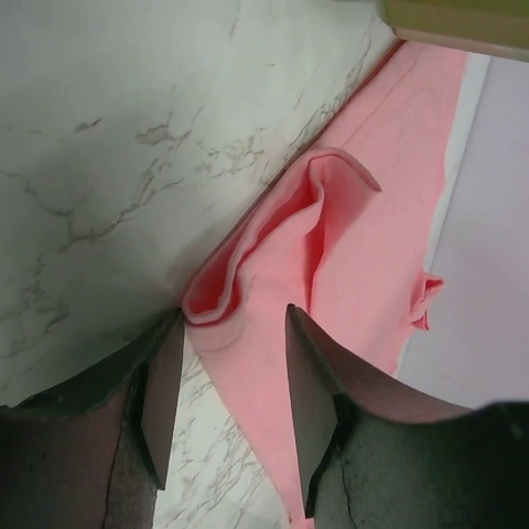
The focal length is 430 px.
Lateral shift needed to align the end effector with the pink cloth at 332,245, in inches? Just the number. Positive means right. +1.9
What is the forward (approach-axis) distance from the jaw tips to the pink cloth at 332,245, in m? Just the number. 0.060
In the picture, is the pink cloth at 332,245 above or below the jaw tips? above
